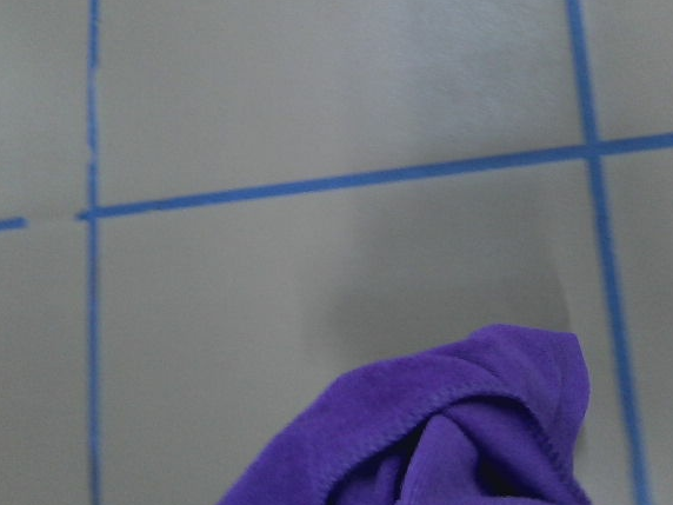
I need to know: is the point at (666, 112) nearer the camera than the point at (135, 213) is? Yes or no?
Yes

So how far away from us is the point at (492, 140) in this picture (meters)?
0.377 m

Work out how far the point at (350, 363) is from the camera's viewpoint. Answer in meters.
0.388 m

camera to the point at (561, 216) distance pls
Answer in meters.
0.358 m

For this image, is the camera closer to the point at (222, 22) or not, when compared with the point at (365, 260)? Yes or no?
No

